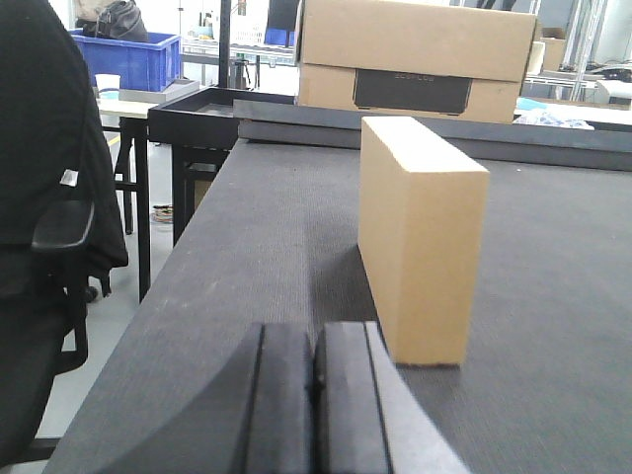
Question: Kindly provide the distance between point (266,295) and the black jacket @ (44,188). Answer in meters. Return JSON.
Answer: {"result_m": 0.711}

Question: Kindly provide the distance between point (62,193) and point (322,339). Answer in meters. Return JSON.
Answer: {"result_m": 1.008}

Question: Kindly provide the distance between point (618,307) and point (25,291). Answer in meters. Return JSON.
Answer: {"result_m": 0.981}

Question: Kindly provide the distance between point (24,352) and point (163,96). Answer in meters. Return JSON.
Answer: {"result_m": 1.014}

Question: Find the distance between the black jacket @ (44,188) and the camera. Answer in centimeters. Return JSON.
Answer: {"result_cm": 96.6}

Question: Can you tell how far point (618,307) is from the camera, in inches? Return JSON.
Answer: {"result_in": 19.1}

